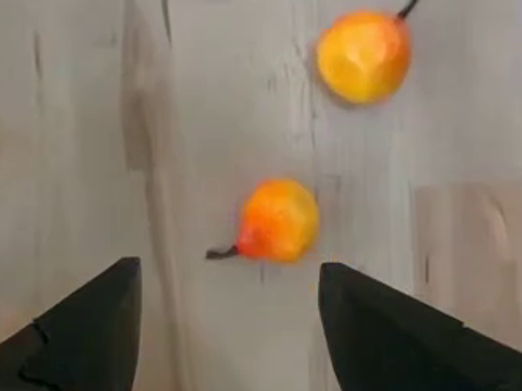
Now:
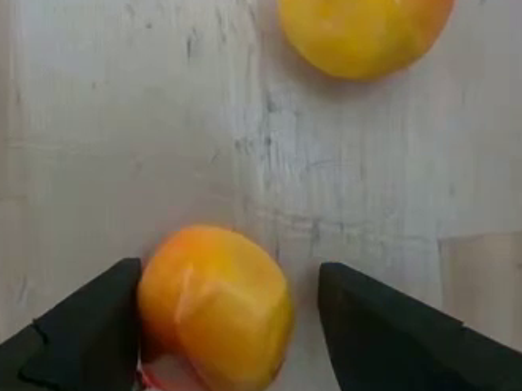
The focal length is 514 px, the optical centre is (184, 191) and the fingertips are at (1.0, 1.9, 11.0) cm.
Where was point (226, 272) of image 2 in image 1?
[289, 201]
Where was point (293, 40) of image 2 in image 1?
[326, 81]
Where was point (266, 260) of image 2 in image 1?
[309, 197]
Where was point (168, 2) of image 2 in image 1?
[258, 58]
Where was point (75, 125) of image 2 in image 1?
[207, 126]
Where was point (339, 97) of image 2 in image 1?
[353, 109]
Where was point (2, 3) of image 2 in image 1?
[166, 61]
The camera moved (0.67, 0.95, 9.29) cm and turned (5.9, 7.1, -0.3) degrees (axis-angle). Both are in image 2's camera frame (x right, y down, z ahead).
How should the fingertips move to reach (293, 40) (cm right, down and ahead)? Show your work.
Same point in image 1: (326, 81)
Lens distortion: small
Without the rotation = (326, 81) rotated by (-5.9, -7.1, 0.3) degrees = (258, 138)
Disparity in y = 138 - 40 = 98 px
Pixels from centre = 138 - 191 = -53 px
Depth = (focal length * move down - pixels from centre * move ahead) / disparity = (514 * 0.95 - (-53) * 9.29) / 98 = (488.3 - (-492.37)) / 98 = 980.67 / 98 = 10.0 cm
Right of the camera = (x - centre x) * depth / focal length = (293 - 184) * 10.0 / 514 = 2.1 cm
Down from the camera = (y - centre y) * depth / focal length = (40 - 191) * 10.0 / 514 = -2.9 cm
Offset = (right, down, depth) - fingertips = (2.1, -2.9, 10.0) - (1.0, 1.9, 11.0) = (1.1, -4.8, -1.0) cm
Between the fingers? no
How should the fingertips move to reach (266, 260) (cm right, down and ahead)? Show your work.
Same point in image 1: (309, 197)
Lens distortion: small
Without the rotation = (309, 197) rotated by (-5.9, -7.1, 0.3) degrees = (244, 250)
Disparity in x = 244 - 266 = -22 px
Pixels from centre = 244 - 184 = 60 px
Depth = (focal length * move right - pixels from centre * move ahead) / disparity = (514 * 0.67 - 60 * 9.29) / (-22) = (344.38 - 557.4) / (-22) = -213.02 / (-22) = 9.7 cm
Right of the camera = (x - centre x) * depth / focal length = (266 - 184) * 9.7 / 514 = 1.5 cm
Down from the camera = (y - centre y) * depth / focal length = (260 - 191) * 9.7 / 514 = 1.3 cm
Offset = (right, down, depth) - fingertips = (1.5, 1.3, 9.7) - (1.0, 1.9, 11.0) = (0.5, -0.6, -1.3) cm
Between the fingers? maybe
